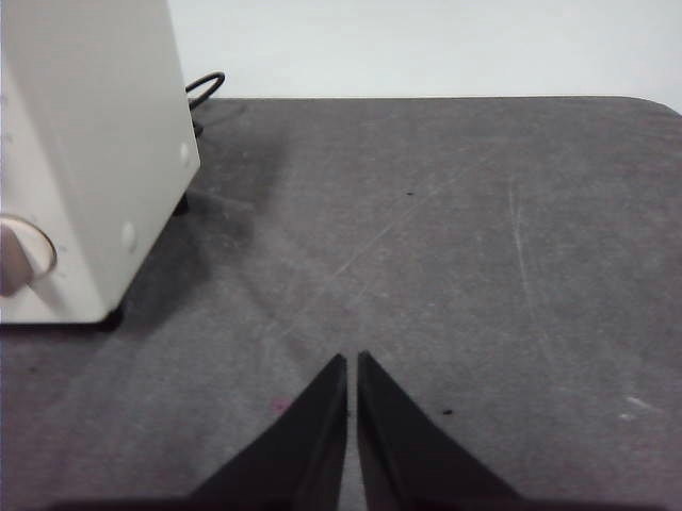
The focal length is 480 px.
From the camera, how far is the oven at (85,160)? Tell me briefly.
Roughly 23.8 cm from the viewpoint.
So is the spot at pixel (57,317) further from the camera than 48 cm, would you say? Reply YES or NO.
NO
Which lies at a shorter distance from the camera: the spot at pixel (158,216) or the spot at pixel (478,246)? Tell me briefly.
The spot at pixel (158,216) is closest.
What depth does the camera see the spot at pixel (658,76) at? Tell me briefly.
66.1 cm, roughly.
